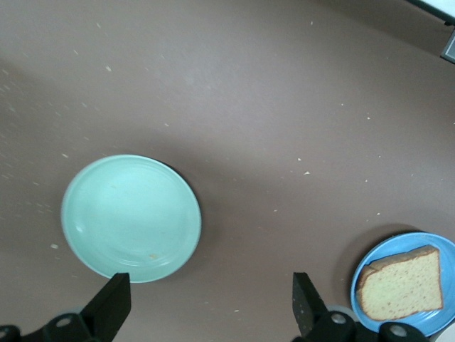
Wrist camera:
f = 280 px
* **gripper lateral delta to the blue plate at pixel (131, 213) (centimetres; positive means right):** -14.0
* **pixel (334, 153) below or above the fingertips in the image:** above
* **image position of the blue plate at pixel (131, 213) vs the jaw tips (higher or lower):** higher
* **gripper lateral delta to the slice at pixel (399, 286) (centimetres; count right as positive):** +28.7
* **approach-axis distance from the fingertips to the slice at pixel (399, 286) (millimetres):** 271
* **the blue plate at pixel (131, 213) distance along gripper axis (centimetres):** 25.4
